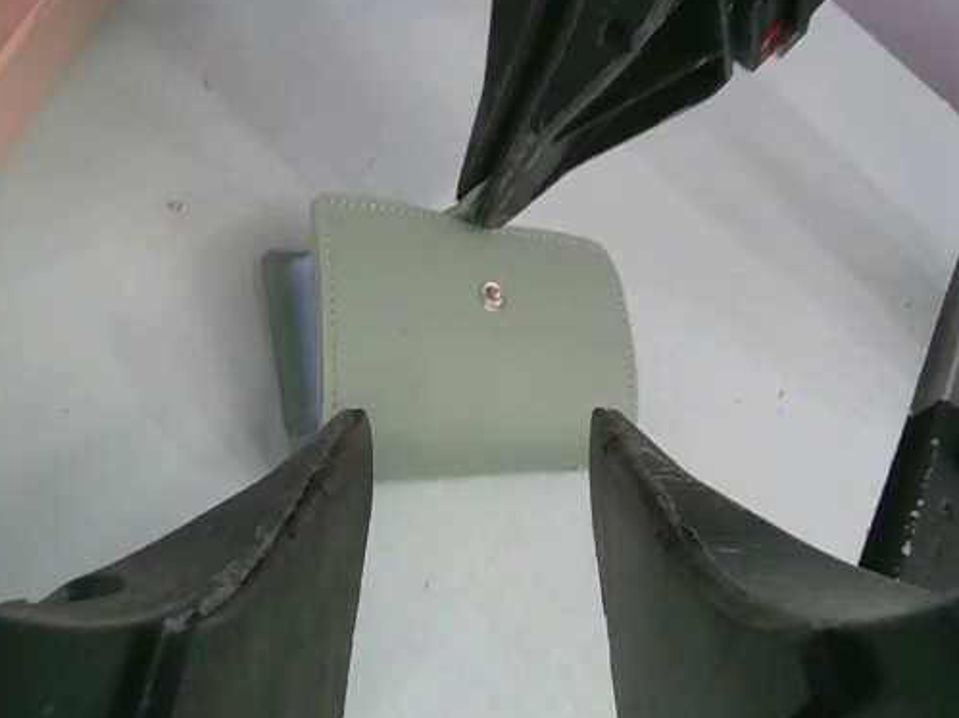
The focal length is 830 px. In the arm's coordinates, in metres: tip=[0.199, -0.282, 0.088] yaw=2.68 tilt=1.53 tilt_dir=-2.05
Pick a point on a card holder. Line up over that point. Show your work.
Card holder: at (446, 321)
Spot straight below the gripper: (337, 579)
Gap right in the picture ≈ 0.013 m
Gap up in the picture ≈ 0.062 m
Picture right, in the arm's axes = (cos(yaw), sin(yaw)) = (cos(2.68), sin(2.68)) = (-0.895, 0.445)
Picture up, in the arm's axes = (-sin(yaw), cos(yaw)) = (-0.445, -0.895)
Move = gap right * picture right + gap up * picture up = 0.013 * (-0.895, 0.445) + 0.062 * (-0.445, -0.895) = (-0.039, -0.050) m
Goal = tip + move = (0.199, -0.282) + (-0.039, -0.050) = (0.160, -0.332) m
Length of the move = sqrt((-0.039)^2 + (-0.050)^2) = 0.063 m
Lined up to begin with (within 0.02 m)? 0.063 >= 0.02, so no
